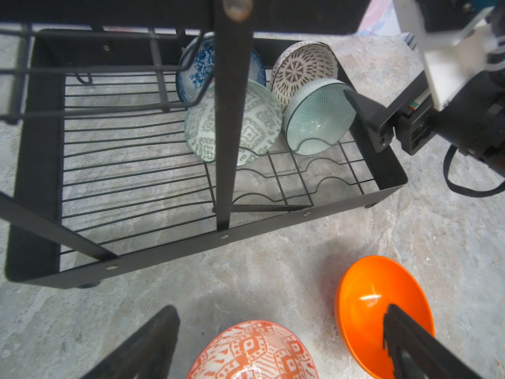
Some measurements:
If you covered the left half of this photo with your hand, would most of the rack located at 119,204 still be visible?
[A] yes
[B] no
[B]

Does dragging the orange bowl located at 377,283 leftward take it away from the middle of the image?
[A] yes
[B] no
[B]

